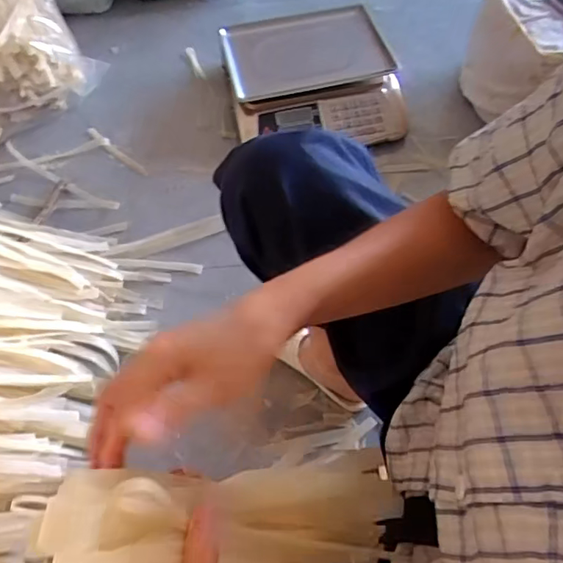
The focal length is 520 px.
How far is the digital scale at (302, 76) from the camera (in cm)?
107.2
